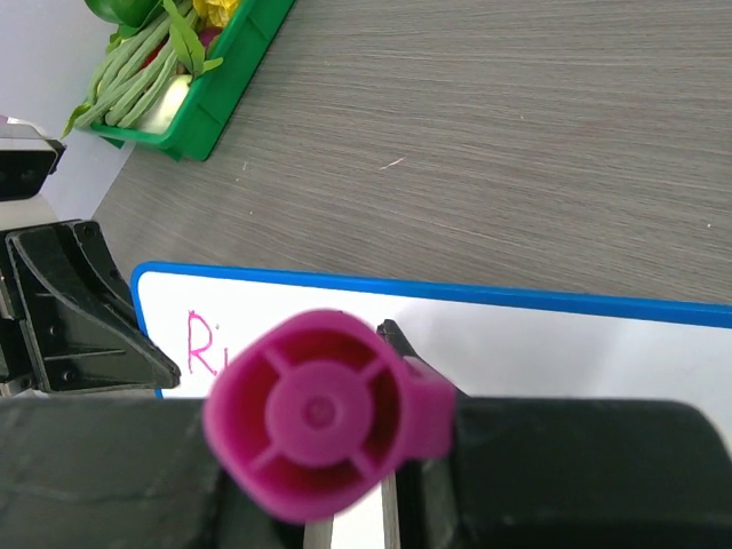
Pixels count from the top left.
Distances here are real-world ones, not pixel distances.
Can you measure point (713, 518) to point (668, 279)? Approx. 28.4 cm.
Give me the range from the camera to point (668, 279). Approx. 26.5 cm.
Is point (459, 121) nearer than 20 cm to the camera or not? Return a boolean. False
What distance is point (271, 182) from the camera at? Approx. 46.5 cm.
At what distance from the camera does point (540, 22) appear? Approx. 37.7 cm.
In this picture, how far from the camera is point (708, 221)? Approx. 26.6 cm.
